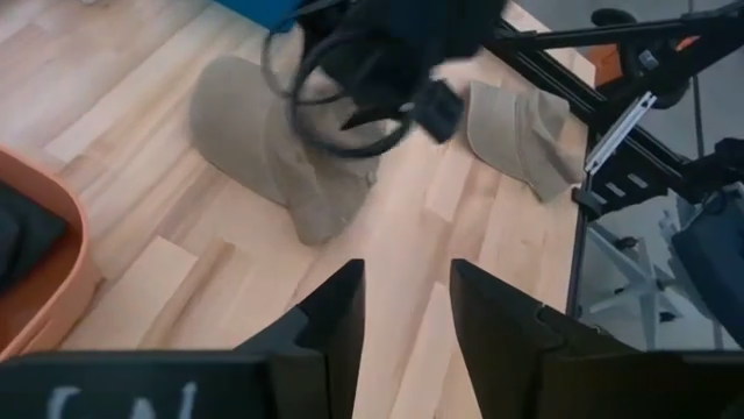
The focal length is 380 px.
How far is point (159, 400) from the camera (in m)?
0.036
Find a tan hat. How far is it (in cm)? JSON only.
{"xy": [515, 120], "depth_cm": 53.5}
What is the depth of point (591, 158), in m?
0.651
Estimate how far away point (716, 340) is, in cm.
200.3
